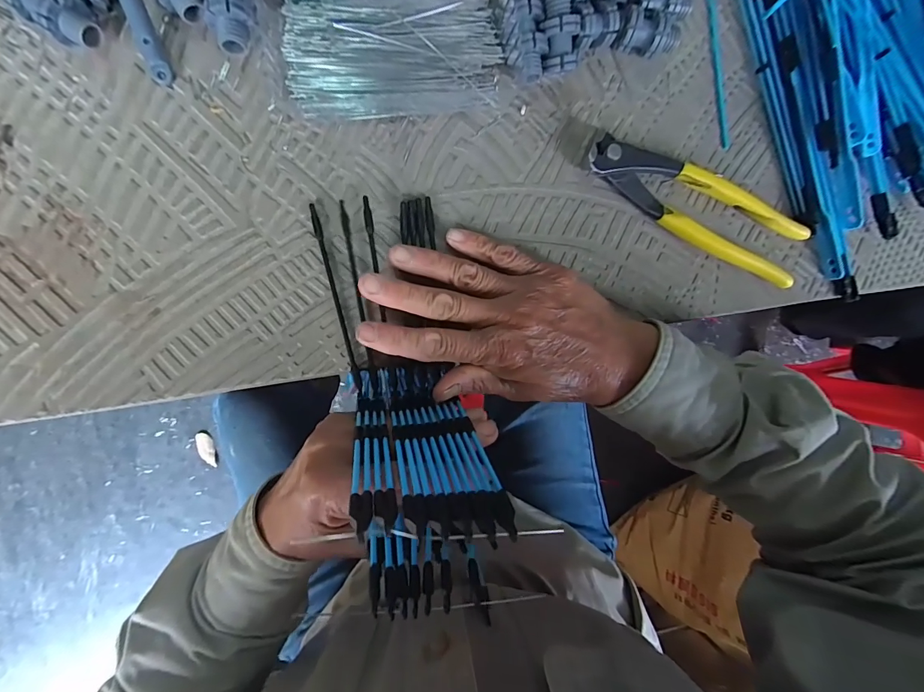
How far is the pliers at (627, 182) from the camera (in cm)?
26.6
